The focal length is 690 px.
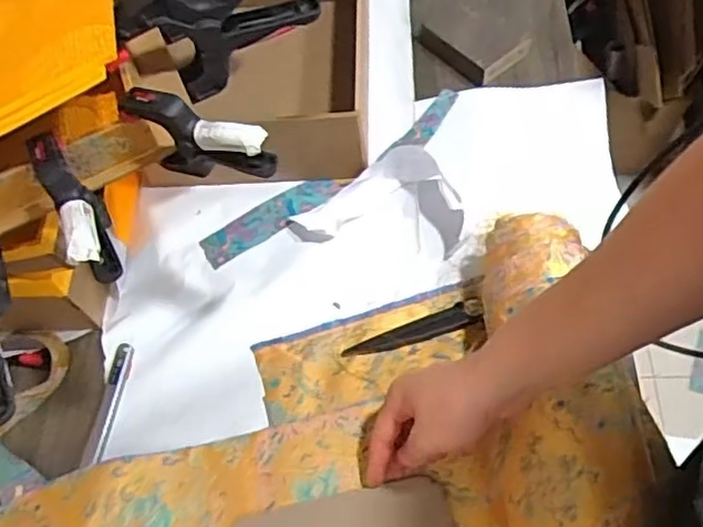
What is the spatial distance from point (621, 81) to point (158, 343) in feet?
3.676

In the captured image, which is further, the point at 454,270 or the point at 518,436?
the point at 454,270

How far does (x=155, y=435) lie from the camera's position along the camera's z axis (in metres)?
0.573

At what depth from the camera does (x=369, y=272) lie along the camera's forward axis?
623 mm

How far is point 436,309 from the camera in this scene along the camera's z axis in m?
0.597

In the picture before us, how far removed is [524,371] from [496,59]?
0.400 m

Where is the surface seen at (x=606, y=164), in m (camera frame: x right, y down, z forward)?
(0.267, -0.104, 0.720)

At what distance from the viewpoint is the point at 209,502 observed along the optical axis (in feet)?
1.796

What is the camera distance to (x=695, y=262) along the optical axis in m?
0.362

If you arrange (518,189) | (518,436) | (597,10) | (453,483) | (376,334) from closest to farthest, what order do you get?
(518,436)
(453,483)
(376,334)
(518,189)
(597,10)

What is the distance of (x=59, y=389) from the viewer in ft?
1.981

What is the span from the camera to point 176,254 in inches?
25.91

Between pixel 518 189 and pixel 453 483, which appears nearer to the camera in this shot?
pixel 453 483

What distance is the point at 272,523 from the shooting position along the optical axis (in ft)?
1.725

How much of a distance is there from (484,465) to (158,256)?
359 mm

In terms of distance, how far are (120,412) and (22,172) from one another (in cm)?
22.3

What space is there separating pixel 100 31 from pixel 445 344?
0.355 metres

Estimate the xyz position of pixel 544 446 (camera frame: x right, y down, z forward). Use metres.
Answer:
(0.130, 0.124, 0.463)

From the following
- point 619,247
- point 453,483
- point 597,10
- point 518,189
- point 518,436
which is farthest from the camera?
point 597,10

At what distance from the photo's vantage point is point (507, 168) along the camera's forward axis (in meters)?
0.729

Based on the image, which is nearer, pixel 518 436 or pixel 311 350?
pixel 518 436

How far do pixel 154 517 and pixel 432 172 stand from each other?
1.255ft

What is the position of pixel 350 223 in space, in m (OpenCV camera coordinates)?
(-0.001, -0.038, 0.645)
